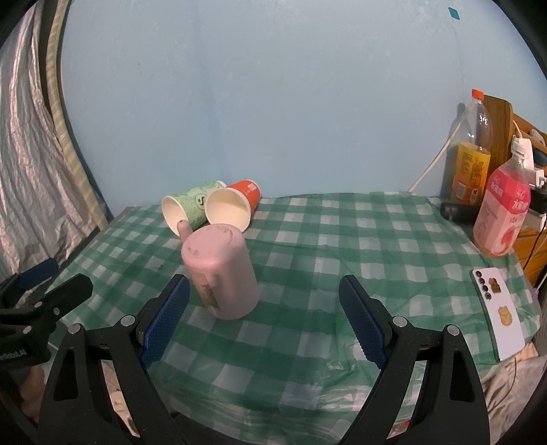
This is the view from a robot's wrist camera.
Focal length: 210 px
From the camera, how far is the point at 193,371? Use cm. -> About 17.5 centimeters.
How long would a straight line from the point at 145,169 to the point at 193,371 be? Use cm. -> About 50.8 centimeters.
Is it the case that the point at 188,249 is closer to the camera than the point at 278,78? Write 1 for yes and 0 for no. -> 1
